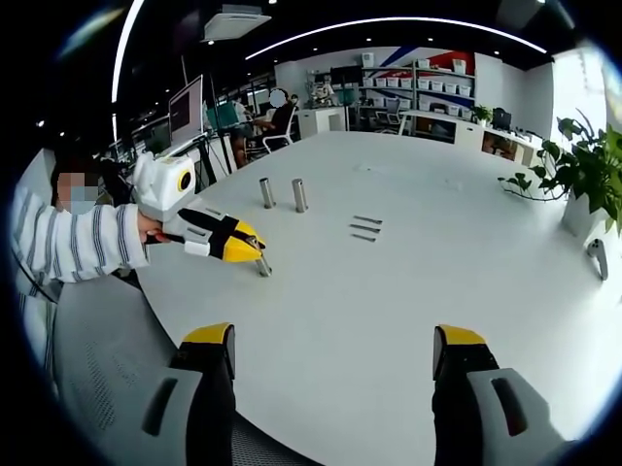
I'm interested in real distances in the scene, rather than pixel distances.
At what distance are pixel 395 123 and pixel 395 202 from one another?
461.2cm

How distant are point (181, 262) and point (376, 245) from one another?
349 millimetres

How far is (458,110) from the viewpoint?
3284mm

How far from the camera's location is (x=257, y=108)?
4.696 m

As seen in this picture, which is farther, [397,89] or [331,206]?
[397,89]

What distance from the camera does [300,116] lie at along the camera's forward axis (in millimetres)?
3213

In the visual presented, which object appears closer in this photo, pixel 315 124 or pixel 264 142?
pixel 264 142

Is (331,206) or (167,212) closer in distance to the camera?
(167,212)

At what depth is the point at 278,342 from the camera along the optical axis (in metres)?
0.198

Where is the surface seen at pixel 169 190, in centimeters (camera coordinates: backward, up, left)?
(-17.2, 5.0, 16.7)

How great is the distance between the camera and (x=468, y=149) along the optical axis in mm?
757

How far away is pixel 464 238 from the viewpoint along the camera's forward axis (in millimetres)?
290

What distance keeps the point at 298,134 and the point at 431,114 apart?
243.0 cm

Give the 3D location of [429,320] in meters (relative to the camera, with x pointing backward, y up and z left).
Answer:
(-0.195, -0.093, -0.117)

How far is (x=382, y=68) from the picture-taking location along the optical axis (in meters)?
3.698

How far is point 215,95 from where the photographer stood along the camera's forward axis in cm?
140.8

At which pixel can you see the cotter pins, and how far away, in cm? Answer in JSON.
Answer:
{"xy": [364, 228], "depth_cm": 33.9}

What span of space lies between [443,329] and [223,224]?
25.3cm
